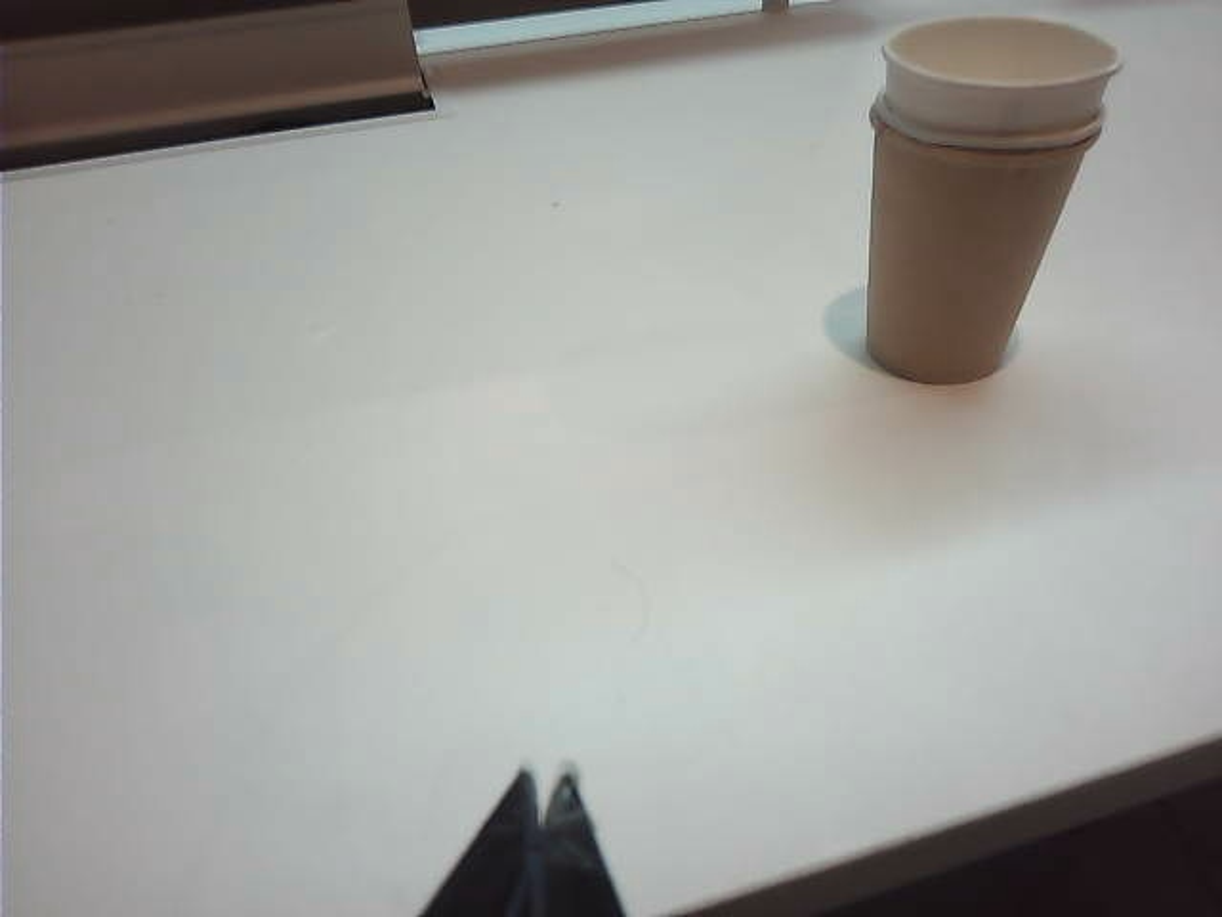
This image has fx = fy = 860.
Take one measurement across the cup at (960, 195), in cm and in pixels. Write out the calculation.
Physical size ≈ 6.4 cm
Endpoints: (873, 178), (1058, 216)
Apparent size = √((1058 - 873)² + (216 - 178)²) = 189 px
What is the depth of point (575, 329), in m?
0.383
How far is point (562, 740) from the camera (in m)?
0.227
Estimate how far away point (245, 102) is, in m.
0.652
